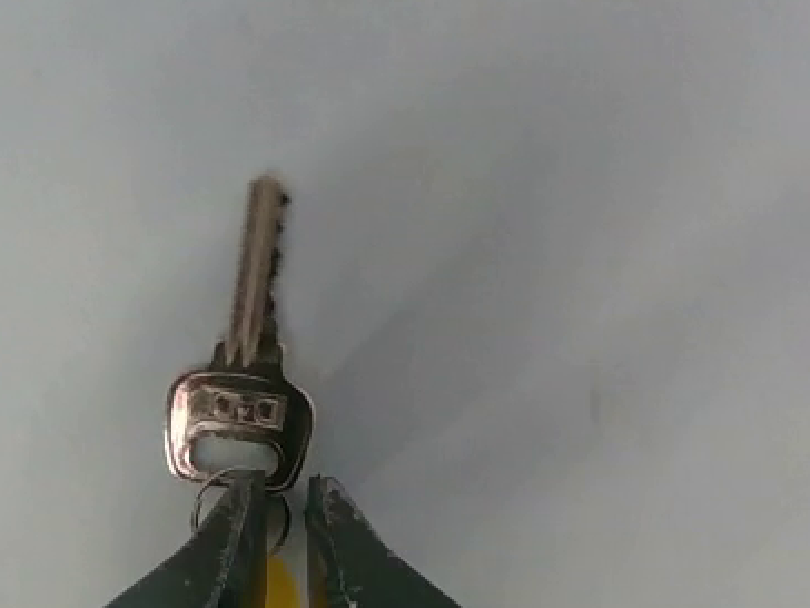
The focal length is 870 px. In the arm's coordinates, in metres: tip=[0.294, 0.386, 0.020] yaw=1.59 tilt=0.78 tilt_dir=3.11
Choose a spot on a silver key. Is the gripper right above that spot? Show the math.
Silver key: at (241, 399)
Going straight down, the gripper lands at: (285, 493)
Gap right in the image ≈ -0.008 m
Gap up in the image ≈ 0.017 m
Image right, in the arm's axes = (cos(yaw), sin(yaw)) = (cos(1.59), sin(1.59)) = (-0.019, 1.000)
Image up, in the arm's axes = (-sin(yaw), cos(yaw)) = (-1.000, -0.019)
Move = gap right · image right + gap up · image up = -0.008 · (-0.019, 1.000) + 0.017 · (-1.000, -0.019) = (-0.017, -0.008) m
Target = tip + move = (0.294, 0.386) + (-0.017, -0.008) = (0.277, 0.378) m
Length of the move = √((-0.017)² + (-0.008)²) = 0.019 m
Lined up (within 0.02 m)? 0.019 < 0.02, so yes
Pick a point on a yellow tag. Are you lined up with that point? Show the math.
Yellow tag: at (285, 602)
Going straight down, the gripper lands at: (285, 493)
Gap right in the image ≈ 0.000 m
Gap up in the image ≈ -0.020 m
Image right, in the arm's axes = (cos(yaw), sin(yaw)) = (cos(1.59), sin(1.59)) = (-0.019, 1.000)
Image up, in the arm's axes = (-sin(yaw), cos(yaw)) = (-1.000, -0.019)
Move = gap right · image right + gap up · image up = 0.000 · (-0.019, 1.000) + (-0.020) · (-1.000, -0.019) = (0.020, 0.000) m
Target = tip + move = (0.294, 0.386) + (0.020, 0.000) = (0.314, 0.386) m
Length of the move = √(0.020² + 0.000²) = 0.02000 m
Lined up (within 0.02 m)? 0.02000 ≥ 0.02, so no
